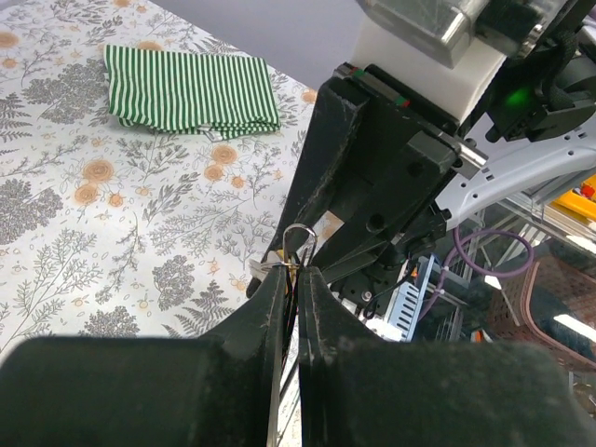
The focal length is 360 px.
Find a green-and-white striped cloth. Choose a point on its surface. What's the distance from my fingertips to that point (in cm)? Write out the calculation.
Where the fingertips would meet: at (290, 273), depth ≈ 14.9 cm
Green-and-white striped cloth: at (214, 95), depth ≈ 61.9 cm
Ahead = object depth − fingertip depth = 61.9 − 14.9 = 47.0 cm
Right of the fingertips ≈ -14.3 cm
Down from the fingertips ≈ -24.7 cm
Distance = √(ahead² + right² + down²) = √(47.0² + (-14.3)² + (-24.7)²) = 55.0 cm
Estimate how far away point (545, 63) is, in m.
0.205
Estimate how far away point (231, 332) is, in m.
0.079
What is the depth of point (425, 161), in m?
0.146
